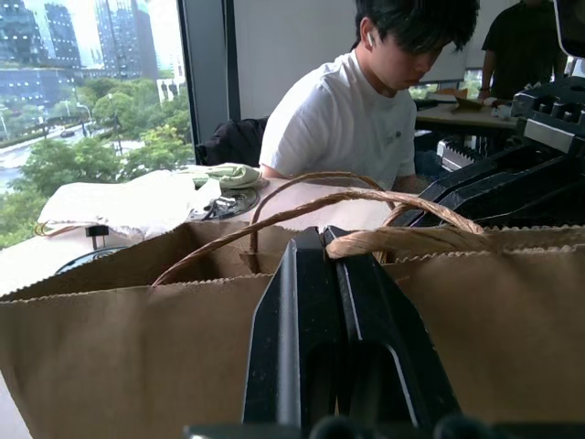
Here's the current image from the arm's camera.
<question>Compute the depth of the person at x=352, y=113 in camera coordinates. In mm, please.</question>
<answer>825</answer>
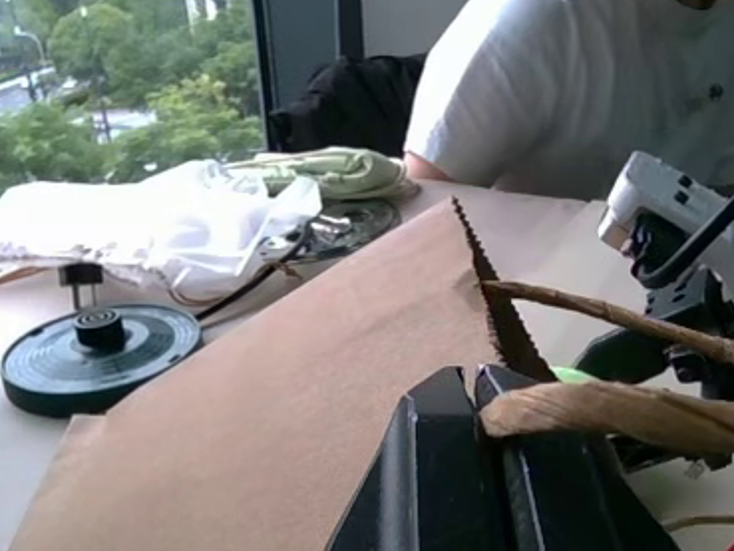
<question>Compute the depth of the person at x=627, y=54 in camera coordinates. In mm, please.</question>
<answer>848</answer>
